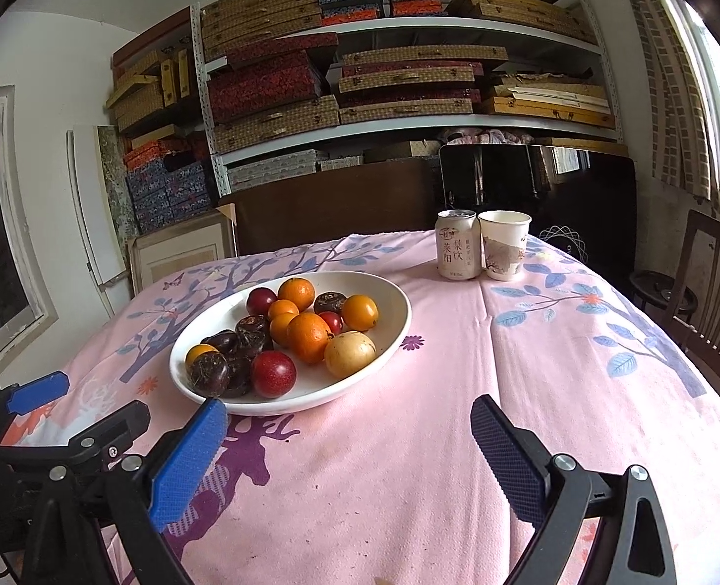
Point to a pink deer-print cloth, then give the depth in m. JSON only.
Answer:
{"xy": [547, 372], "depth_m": 0.216}

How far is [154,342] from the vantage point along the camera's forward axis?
372 millimetres

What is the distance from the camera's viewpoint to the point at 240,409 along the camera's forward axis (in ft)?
0.632

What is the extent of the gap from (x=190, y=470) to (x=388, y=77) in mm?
1270

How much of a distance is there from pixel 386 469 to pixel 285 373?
0.108 metres

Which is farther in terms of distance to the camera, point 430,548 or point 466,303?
point 466,303

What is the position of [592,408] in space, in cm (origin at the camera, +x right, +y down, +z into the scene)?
(17.7, 8.3, 16.9)

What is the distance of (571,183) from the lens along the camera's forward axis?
96.4 centimetres

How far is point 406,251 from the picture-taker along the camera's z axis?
53.9 centimetres

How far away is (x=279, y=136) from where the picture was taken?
3.567ft

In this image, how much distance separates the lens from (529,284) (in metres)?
0.355

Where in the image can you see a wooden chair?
[710,293]

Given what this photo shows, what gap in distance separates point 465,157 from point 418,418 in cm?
103.6

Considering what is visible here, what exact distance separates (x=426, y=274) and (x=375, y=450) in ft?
0.976

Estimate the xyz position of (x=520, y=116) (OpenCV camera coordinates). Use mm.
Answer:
(658, -732, 978)

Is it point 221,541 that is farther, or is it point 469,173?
point 469,173

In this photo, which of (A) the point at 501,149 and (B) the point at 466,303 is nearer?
(B) the point at 466,303

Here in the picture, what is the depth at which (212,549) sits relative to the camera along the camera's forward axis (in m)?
0.121

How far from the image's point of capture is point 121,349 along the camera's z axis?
1.184 ft
